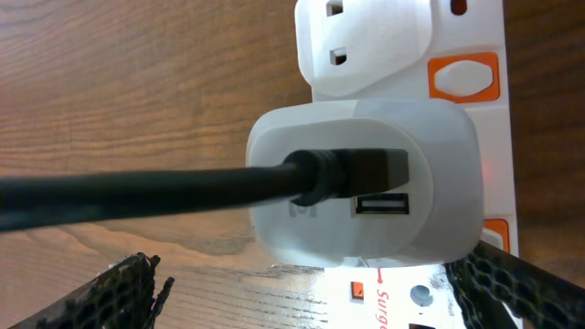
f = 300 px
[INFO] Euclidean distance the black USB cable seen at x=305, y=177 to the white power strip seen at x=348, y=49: 3.1 inches.
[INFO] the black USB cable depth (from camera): 1.6 inches.
